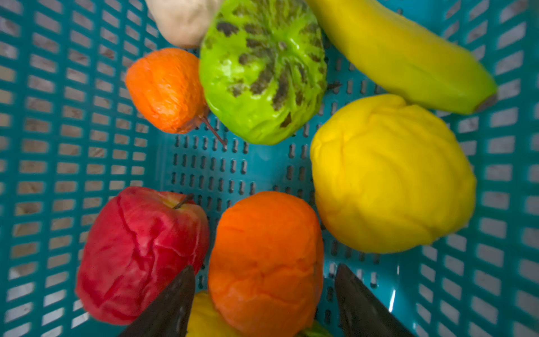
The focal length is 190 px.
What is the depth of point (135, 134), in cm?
14.6
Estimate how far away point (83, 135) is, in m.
0.119
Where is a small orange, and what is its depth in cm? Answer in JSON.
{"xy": [163, 86], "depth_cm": 10.8}
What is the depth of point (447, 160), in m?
0.068
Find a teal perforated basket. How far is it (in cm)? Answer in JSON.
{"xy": [81, 148], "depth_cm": 11.8}
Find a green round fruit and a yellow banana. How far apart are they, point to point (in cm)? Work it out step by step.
Green round fruit: pixel (262, 65), depth ~ 7.7 cm
Yellow banana: pixel (425, 69), depth ~ 8.5 cm
Gap across the image ~ 7.3 cm
Depth gap = 8.5 - 7.7 = 0.8 cm
Straight-line distance = sqrt(gap across the image**2 + depth gap**2) = sqrt(7.3**2 + 0.8**2) = 7.3 cm
